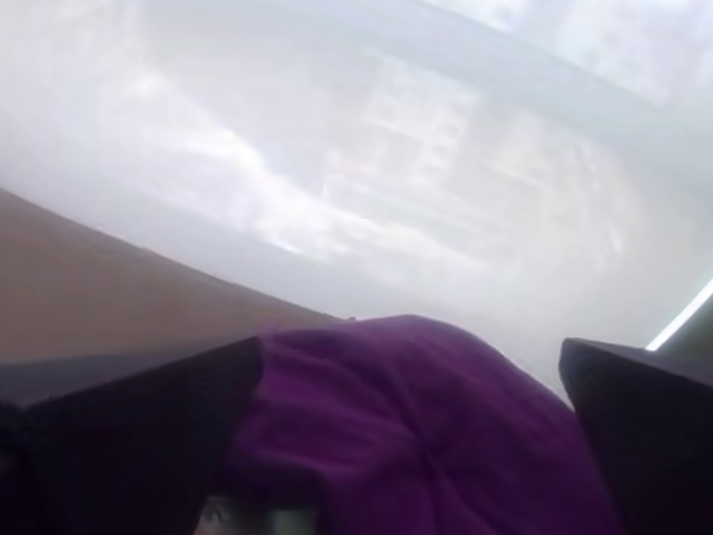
In three-dimensional space, how far apart are the spot at (624, 494) and the spot at (415, 270)? Answer in centimetres. Reply in plain English.
Going straight from the spot at (624, 494) to the spot at (415, 270) covers 54.1 cm.
Tell me the distance from the viewpoint to the spot at (549, 271). Answer in centimetres. Reply in plain English.
In this image, the depth of the spot at (549, 271) is roughly 57.2 cm.
how much farther is the spot at (593, 257) compared to the spot at (295, 31)
Answer in centimetres. Reply in plain English.
The additional distance from the camera to the spot at (593, 257), beyond the spot at (295, 31), is 10.6 cm.
